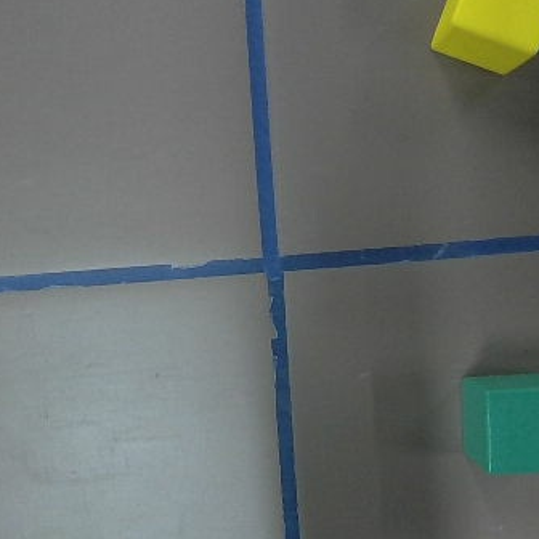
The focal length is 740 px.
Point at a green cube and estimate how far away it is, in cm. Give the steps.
Pixel: (517, 422)
Edge pixels: (518, 374), (518, 474)
Apparent size = 474 - 374 = 100 px
True size ≈ 6.0 cm
Depth = focal length * true size / apparent size = 740 * 6.0 / 100 = 44.4 cm
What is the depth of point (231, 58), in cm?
44.5
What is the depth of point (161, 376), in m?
0.470
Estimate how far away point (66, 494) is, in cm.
48.1
